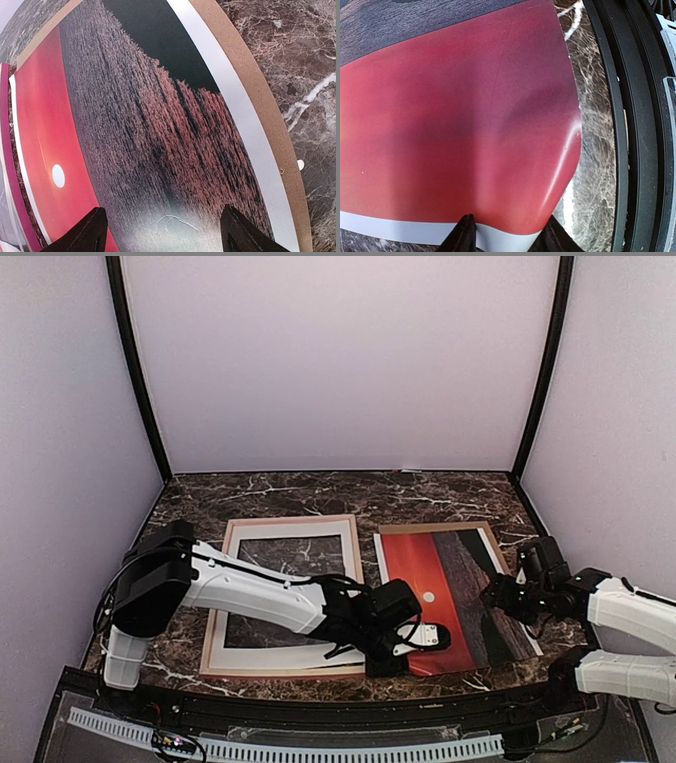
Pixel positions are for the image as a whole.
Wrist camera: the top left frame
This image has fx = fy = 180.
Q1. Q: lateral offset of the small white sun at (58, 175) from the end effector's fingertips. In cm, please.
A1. left 12.0

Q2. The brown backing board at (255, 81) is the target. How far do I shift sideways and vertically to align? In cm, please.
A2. right 6.3 / up 6.7

